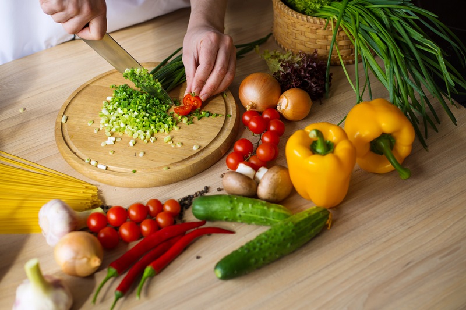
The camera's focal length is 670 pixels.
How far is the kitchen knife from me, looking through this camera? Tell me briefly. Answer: 96.4 cm, roughly.
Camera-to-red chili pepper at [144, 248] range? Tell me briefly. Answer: Around 78.2 cm.
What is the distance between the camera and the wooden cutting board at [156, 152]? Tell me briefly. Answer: Maybe 89.8 cm.
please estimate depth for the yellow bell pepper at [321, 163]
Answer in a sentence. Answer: I'd say 77.4 cm.
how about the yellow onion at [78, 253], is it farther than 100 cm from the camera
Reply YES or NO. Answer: NO
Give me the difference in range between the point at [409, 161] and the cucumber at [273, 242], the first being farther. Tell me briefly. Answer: Estimated 12.6 cm.
